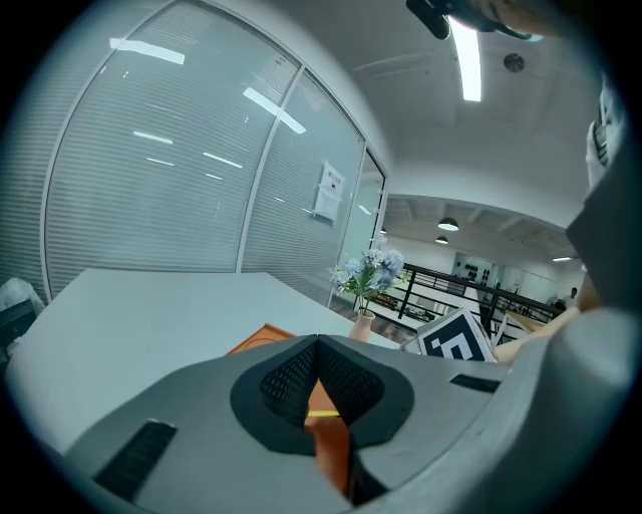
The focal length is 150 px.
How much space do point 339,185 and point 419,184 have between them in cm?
168.7

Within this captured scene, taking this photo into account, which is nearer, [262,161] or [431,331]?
[431,331]

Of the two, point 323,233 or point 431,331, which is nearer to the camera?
point 431,331

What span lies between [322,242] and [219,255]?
0.905 meters

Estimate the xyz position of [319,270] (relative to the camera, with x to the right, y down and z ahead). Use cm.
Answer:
(-2.3, 13.6, 150.3)

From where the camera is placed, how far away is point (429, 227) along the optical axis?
168.65 inches

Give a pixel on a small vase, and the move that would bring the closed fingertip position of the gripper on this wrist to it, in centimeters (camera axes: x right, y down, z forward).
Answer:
[362,324], offset (10.2, 12.9, 27.0)

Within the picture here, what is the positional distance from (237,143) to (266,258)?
74.4 cm

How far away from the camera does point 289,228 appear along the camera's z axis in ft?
3.642

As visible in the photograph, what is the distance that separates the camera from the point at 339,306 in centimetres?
242.4

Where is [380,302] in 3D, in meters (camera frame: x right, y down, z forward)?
(1.181, 0.917, 2.857)

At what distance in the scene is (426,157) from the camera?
203.5 centimetres

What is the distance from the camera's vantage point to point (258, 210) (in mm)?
892

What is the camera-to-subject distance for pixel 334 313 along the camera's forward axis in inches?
25.13

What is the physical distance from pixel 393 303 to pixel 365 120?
3.033 meters

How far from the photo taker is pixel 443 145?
1832 millimetres

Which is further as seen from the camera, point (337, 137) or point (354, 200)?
point (354, 200)

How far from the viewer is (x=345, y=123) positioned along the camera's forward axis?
1262mm
